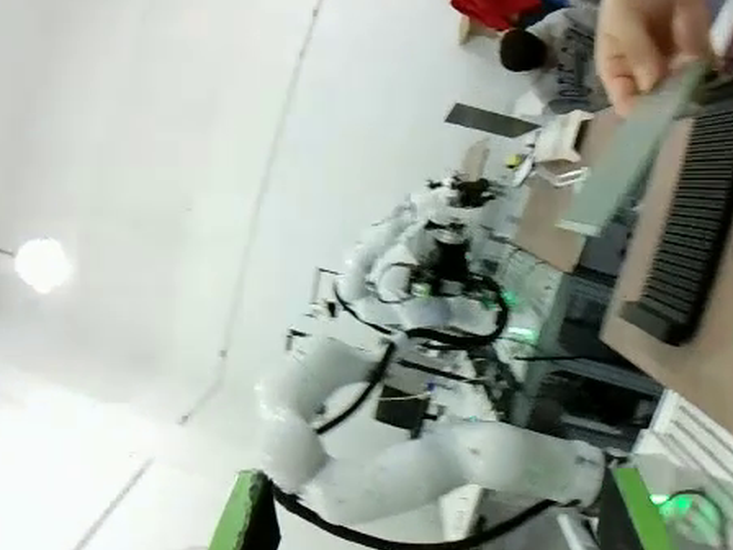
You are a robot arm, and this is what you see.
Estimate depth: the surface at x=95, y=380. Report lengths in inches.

189.2 inches.

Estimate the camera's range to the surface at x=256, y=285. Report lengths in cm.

556.3 centimetres.

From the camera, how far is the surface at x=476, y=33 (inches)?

198.1 inches.

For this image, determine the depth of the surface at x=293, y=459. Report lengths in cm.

89.6 centimetres.

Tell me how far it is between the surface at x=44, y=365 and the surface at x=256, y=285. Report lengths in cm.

213.9 centimetres.

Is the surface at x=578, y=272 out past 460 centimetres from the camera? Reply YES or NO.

NO.

